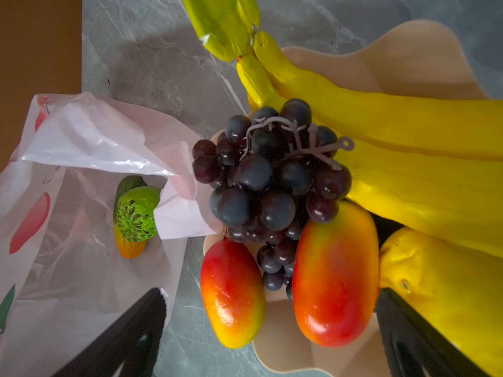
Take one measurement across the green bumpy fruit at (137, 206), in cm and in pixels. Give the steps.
Actual size ≈ 7.1 cm
Edge pixels: (134, 241), (139, 187)
Apparent size = sqrt((139 - 134)^2 + (241 - 187)^2) = 54 px
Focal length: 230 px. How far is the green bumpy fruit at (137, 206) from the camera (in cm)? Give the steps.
Depth = focal length * actual size / apparent size = 230 * 7.1 / 54 = 30.2 cm
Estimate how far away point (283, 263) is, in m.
0.173
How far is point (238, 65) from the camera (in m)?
0.133
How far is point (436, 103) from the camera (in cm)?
12.1
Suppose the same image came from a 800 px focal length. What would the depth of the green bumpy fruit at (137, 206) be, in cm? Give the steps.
Depth = focal length * actual size / apparent size = 800 * 7.1 / 54 = 105.2 cm
